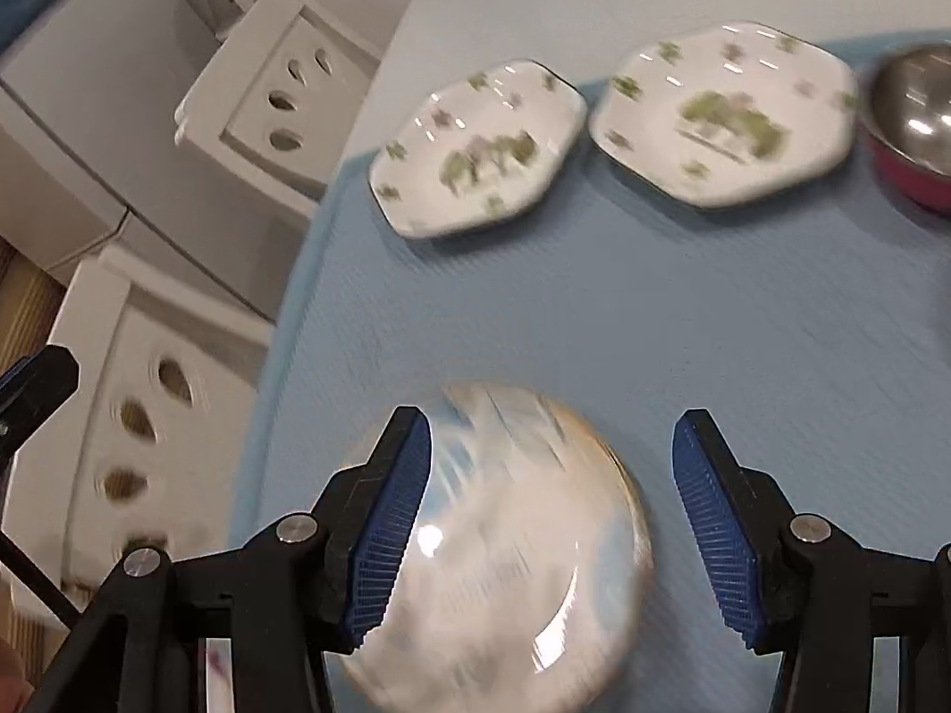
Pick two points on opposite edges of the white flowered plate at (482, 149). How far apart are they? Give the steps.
Physical size ≈ 19.0 cm
Edges: (377, 200), (584, 101)
Size in pixels = √((584 − 377)² + (200 − 101)²) = 229 px
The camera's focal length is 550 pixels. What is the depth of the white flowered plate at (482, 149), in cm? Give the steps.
Depth = focal length × physical size / size in pixels = 550 × 19.0 / 229 = 45.6 cm
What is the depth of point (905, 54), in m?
0.282
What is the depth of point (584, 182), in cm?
40.7
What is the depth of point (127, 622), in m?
0.049
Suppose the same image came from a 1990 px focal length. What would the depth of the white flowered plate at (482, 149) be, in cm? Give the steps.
Depth = focal length × physical size / size in pixels = 1990 × 19.0 / 229 = 165.1 cm
